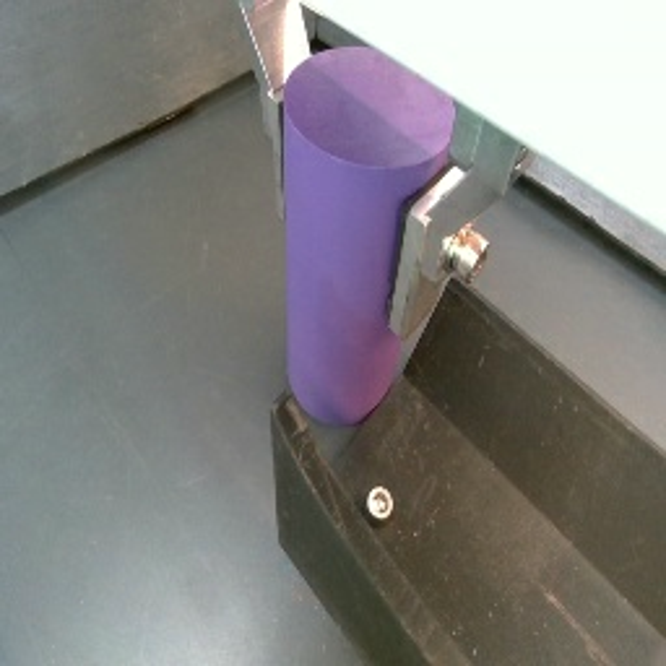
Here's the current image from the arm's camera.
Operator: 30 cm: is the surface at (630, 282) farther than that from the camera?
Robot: no
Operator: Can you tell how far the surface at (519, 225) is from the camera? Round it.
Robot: The surface at (519, 225) sits about 25 cm away.
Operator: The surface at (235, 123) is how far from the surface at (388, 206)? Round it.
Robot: roughly 20 cm
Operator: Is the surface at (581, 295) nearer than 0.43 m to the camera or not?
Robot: yes
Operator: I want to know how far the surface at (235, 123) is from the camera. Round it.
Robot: 28 cm or so.
